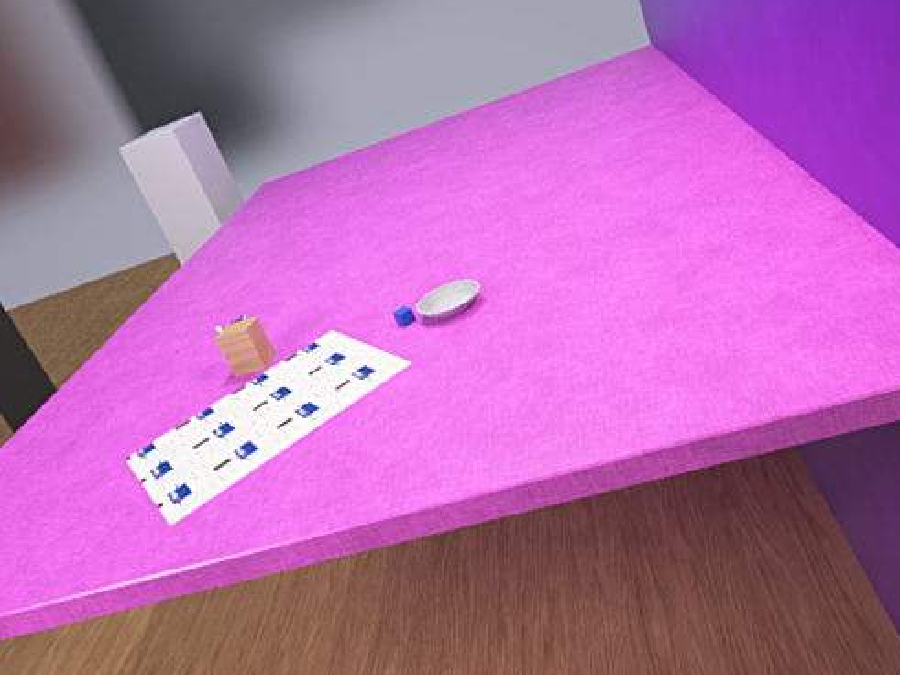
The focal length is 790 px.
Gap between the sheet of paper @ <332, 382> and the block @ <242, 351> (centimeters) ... 0.8 centimetres
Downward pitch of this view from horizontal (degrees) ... 25 degrees
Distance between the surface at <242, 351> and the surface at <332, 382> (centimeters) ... 17.0 centimetres
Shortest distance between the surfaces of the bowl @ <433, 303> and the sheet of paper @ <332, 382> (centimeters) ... 6.6 centimetres
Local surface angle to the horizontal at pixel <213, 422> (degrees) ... 0 degrees
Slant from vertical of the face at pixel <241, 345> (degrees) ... 0 degrees
